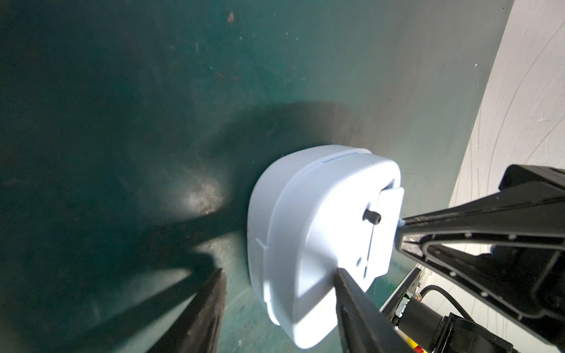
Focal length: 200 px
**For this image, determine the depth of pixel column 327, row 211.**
Looks like 77 millimetres.

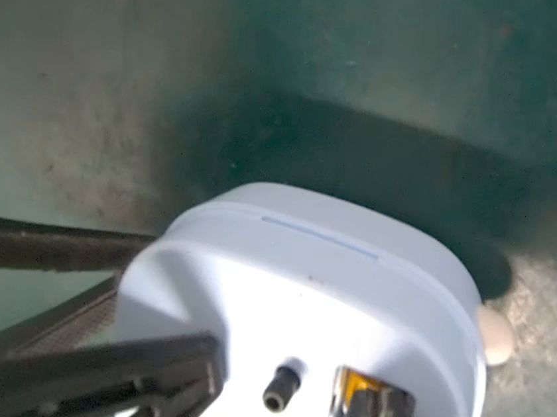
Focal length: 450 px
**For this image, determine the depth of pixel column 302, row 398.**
Looks like 110 millimetres.

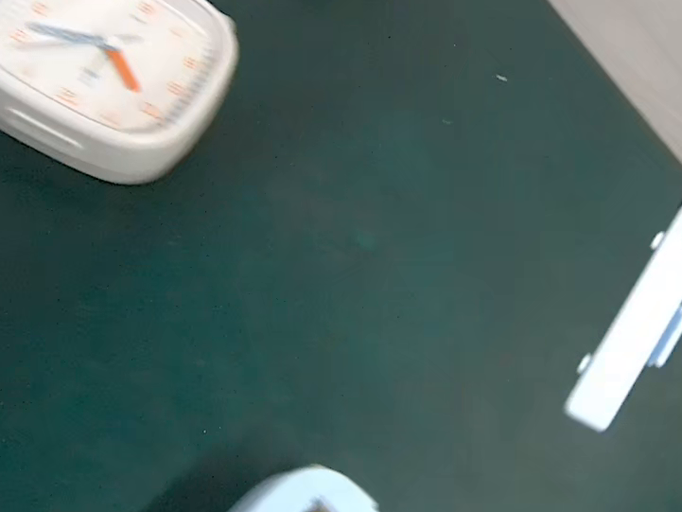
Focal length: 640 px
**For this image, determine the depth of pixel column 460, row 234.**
Looks like 408 millimetres.

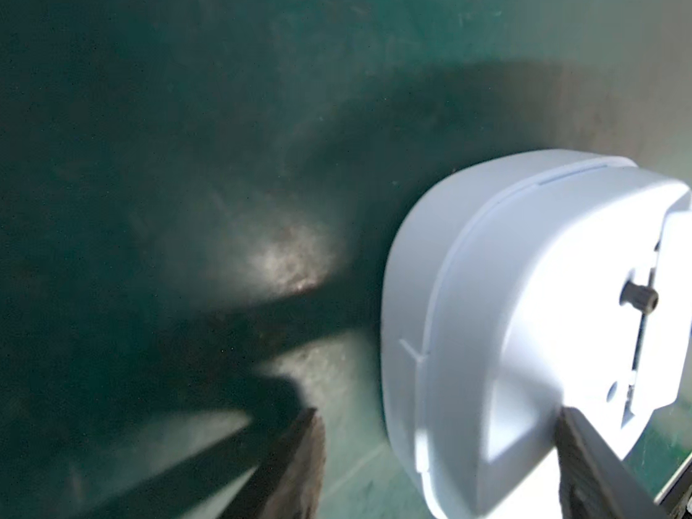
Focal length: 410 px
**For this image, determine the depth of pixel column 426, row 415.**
Looks like 90 millimetres.

